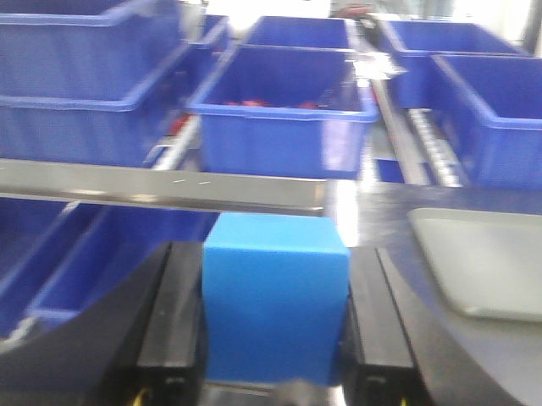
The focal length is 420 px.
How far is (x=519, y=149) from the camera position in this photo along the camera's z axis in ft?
2.52

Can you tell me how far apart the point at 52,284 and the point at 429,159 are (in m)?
0.93

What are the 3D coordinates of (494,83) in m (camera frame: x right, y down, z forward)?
(0.620, -0.263, 1.117)

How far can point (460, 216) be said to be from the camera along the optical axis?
2.170ft

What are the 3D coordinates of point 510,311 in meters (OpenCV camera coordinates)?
(0.294, 0.152, 0.496)

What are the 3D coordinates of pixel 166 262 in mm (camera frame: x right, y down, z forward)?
(-23, 20, 104)

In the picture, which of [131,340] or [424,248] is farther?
[424,248]

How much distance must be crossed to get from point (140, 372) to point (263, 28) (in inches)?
64.47

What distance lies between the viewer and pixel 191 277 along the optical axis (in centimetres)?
10.0

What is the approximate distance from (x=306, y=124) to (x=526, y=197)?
423 millimetres

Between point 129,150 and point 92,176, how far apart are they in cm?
11.2

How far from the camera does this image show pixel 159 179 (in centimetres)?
76.6

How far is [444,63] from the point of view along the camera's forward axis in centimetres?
106.1

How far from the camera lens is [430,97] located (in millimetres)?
1195

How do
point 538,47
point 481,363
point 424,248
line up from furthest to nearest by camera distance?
point 538,47, point 424,248, point 481,363

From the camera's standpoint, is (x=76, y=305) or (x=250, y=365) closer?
(x=250, y=365)

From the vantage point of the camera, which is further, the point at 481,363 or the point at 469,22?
the point at 469,22

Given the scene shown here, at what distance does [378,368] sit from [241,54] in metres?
1.21

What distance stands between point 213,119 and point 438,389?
774 mm

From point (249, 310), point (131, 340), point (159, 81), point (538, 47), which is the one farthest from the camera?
point (538, 47)

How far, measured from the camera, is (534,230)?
0.67 metres

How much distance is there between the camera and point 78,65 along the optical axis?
2.519ft

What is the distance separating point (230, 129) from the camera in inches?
32.46
